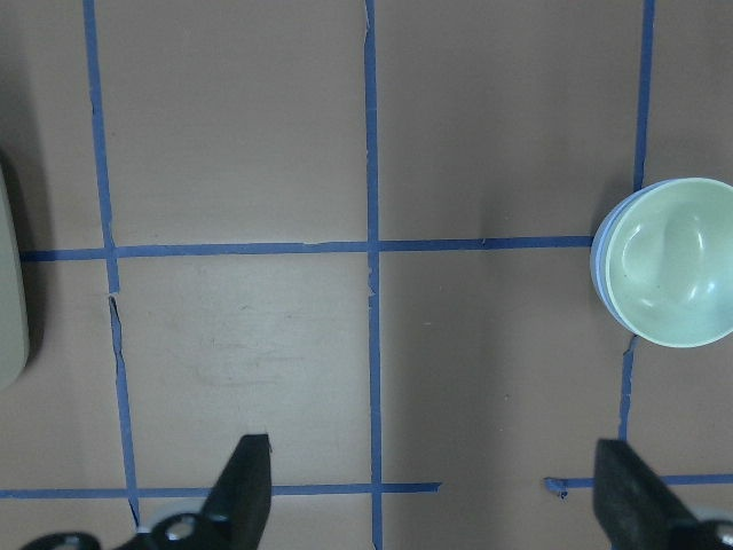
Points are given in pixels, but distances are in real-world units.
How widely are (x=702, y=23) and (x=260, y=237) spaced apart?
1.431 feet

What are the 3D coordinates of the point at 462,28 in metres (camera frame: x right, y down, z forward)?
(0.081, -0.218, 0.464)

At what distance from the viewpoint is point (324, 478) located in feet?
1.74

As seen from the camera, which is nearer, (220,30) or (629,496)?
(629,496)

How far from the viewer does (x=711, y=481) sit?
529mm

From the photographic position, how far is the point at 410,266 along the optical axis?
1.627ft

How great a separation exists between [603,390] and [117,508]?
1.633ft

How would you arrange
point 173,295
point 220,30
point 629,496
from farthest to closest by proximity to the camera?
1. point 173,295
2. point 220,30
3. point 629,496

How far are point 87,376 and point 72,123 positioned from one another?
23.8 centimetres

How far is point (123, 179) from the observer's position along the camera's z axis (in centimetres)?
48.5

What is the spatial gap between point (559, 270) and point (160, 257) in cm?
37.3

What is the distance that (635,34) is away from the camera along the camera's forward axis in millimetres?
465

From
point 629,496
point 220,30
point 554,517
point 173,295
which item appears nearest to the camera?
point 629,496

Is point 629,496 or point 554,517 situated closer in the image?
point 629,496

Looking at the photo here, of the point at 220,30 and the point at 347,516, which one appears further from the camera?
the point at 347,516

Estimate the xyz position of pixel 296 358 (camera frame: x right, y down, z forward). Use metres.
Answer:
(-0.070, 0.078, 0.510)

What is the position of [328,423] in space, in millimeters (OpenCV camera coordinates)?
(-40, 143, 521)

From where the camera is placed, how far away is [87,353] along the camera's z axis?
20.12 inches

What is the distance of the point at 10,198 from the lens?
19.22 inches

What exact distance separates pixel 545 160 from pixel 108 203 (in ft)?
1.32

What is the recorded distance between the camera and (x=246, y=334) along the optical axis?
50.7 centimetres

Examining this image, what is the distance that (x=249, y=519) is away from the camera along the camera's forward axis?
0.13 meters

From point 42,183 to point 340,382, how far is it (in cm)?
33.1
